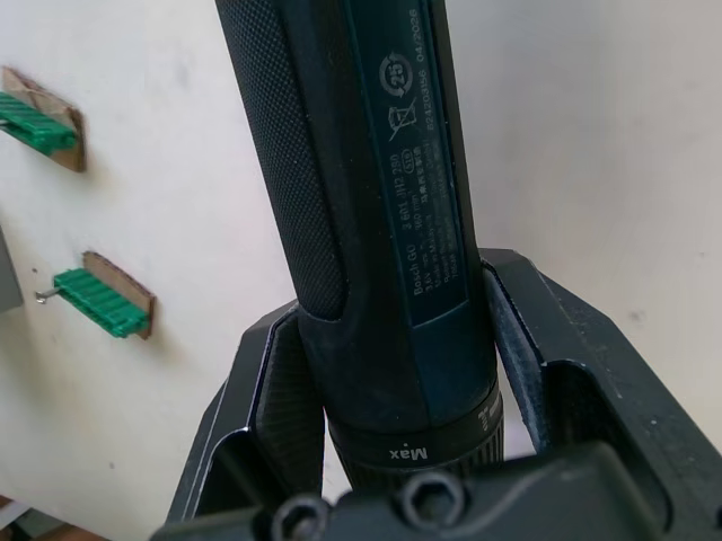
Identify whichever of the spot at column 493, row 289 and the spot at column 23, row 97 lies farther from the camera. Return JSON.
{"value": "spot at column 23, row 97"}
Depth of the spot at column 345, row 462 from the viewer? I need it in inches. No need to be exact. Return JSON.
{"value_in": 3}
The spot at column 583, row 316 is less than 1in from camera, true? Return JSON.
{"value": false}
What depth would a depth sensor at the camera report for the spot at column 422, row 358? I need it in inches. No need to be exact. Return JSON.
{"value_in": 3}
Roughly how far is the spot at column 258, row 484 from the spot at column 493, row 289 in the actual scene? I need it in inches. No need to be exact. Return JSON.
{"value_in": 2}
Work out how far the spot at column 605, row 98 is from the spot at column 422, row 358. I need it in inches. No need to be exact. Return JSON.
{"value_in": 3}
How far would I have to move to get from the spot at column 583, row 316 to the spot at column 345, row 462 in a straight line? I need it in inches. No need to be exact. Return JSON.
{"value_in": 2}
